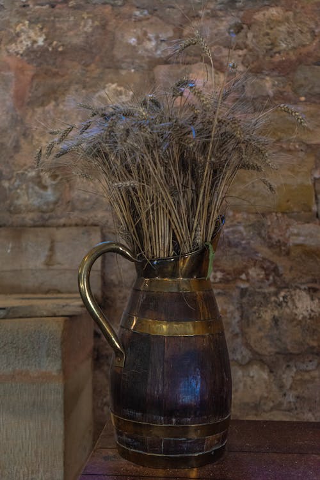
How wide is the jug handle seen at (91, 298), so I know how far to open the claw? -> 0.12 meters
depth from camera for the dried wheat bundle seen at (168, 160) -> 1.36 meters
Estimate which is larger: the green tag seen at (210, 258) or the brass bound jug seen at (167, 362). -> the brass bound jug
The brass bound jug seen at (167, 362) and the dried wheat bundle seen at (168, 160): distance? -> 0.38 meters
